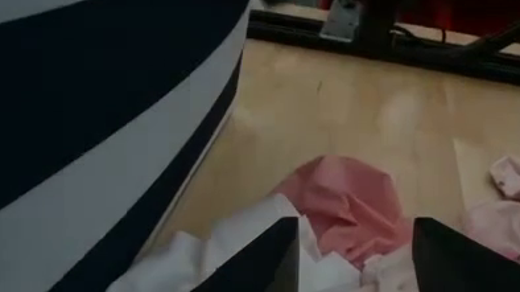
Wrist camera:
(1) To move the white cloth @ <172, 271> closer to the middle of the picture, which way would it have to go, right or left?
A) right
B) left
Solution: A)
(2) With the gripper at the image centre, which of its sides is more likely to bump the white cloth @ <172, 271>, right or left?
A) left
B) right
Solution: A)
